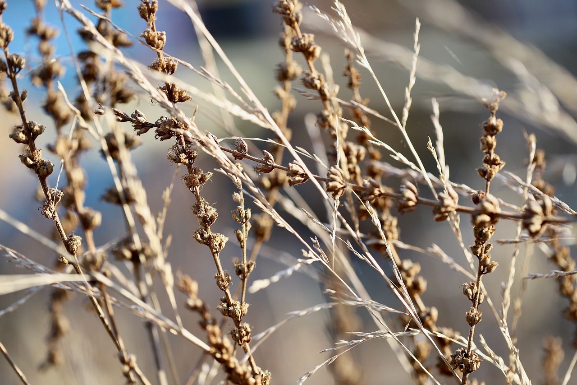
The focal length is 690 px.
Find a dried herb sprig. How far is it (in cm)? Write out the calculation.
Pixel: (481, 234)
Edges: (465, 382), (497, 91)
Size in pixels = sqrt((497 - 465)^2 + (382 - 91)^2) = 293 px
Real size ≈ 18.0 cm
Depth = focal length * real size / size in pixels = 690 * 18.0 / 293 = 42.4 cm
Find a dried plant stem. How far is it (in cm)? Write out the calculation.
Pixel: (218, 261)
Edges: (178, 136), (254, 374)
Size in pixels = sqrt((254 - 178)^2 + (374 - 136)^2) = 250 px
Real size ≈ 15.8 cm
Depth = focal length * real size / size in pixels = 690 * 15.8 / 250 = 43.6 cm
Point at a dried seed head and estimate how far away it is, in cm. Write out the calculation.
Pixel: (537, 215)
Edges: (529, 235), (544, 195)
Size in pixels = sqrt((544 - 529)^2 + (235 - 195)^2) = 43 px
Real size ≈ 2.2 cm
Depth = focal length * real size / size in pixels = 690 * 2.2 / 43 = 35.3 cm
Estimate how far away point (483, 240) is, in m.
0.42
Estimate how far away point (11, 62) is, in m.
0.45
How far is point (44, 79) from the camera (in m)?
0.58
